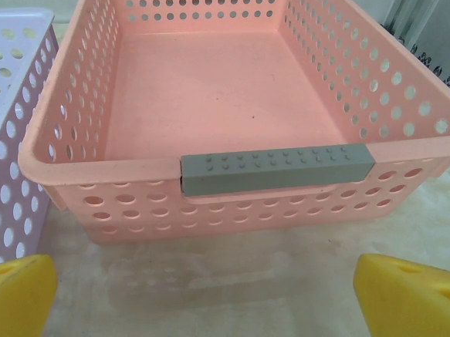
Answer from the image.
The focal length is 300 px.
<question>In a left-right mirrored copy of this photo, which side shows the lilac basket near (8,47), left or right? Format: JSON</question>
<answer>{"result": "right"}</answer>
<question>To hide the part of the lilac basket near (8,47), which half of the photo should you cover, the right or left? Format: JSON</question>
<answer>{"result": "left"}</answer>
